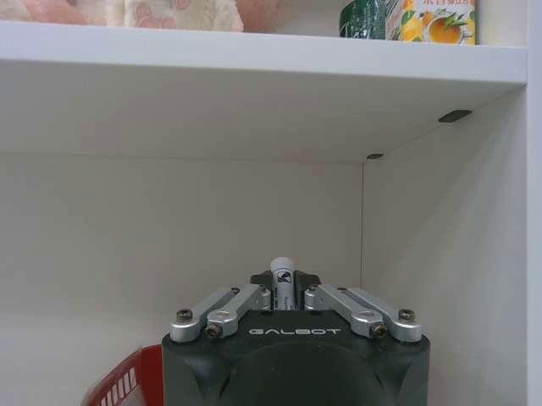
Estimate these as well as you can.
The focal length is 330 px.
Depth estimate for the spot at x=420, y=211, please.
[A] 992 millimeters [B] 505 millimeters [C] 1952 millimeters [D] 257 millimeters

[D]

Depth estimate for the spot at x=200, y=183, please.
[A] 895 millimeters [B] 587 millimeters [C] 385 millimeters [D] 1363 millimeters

[C]

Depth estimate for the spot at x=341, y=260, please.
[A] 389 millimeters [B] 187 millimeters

[A]

